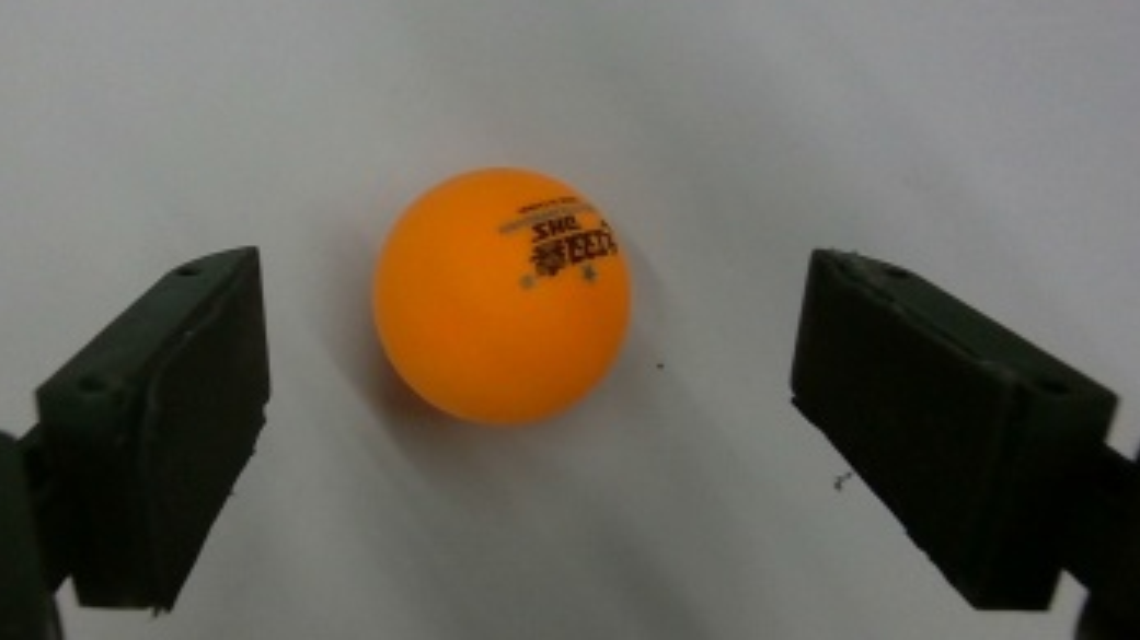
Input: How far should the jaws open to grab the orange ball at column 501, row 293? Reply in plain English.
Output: That'd be about 1.5 in.
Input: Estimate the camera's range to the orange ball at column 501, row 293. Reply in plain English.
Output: It's 3.7 in away.
